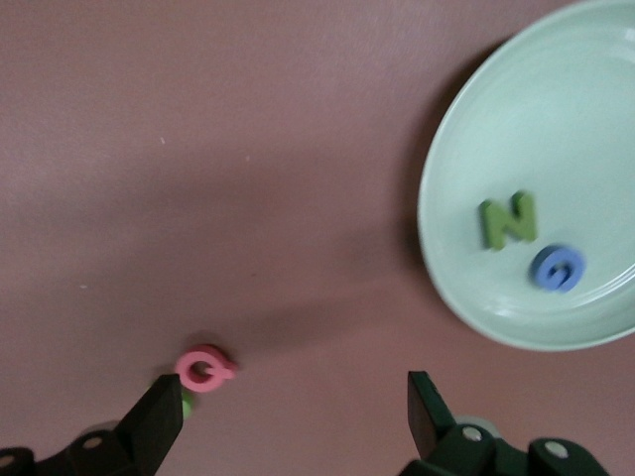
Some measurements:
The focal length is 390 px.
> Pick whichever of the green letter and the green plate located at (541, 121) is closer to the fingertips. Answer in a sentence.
The green letter is the nearer one.
